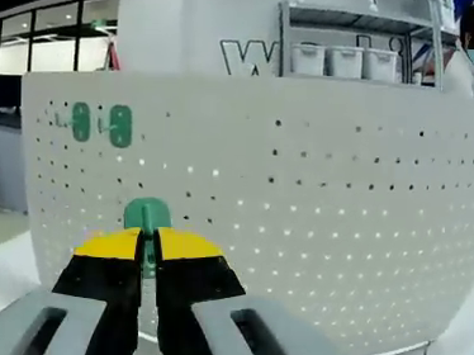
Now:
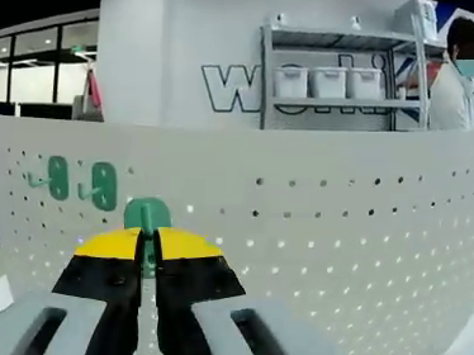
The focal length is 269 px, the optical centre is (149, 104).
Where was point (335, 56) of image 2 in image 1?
[353, 36]
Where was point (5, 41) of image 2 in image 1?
[26, 16]
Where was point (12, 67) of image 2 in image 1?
[32, 42]
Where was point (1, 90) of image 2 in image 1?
[22, 65]
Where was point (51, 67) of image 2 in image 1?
[71, 42]
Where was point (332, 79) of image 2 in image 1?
[349, 58]
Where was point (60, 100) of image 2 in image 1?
[81, 71]
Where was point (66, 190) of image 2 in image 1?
[87, 133]
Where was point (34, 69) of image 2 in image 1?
[55, 43]
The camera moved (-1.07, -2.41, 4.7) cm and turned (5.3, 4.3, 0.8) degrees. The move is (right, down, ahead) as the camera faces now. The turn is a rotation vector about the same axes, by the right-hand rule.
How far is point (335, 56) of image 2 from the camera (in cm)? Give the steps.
In image 1: (353, 36)
Lens distortion: too large to triangulate
Depth by eye ≈ 218.6 cm
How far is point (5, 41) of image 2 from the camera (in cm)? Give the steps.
In image 1: (26, 16)
Lens distortion: too large to triangulate
Depth by eye ≈ 420.7 cm
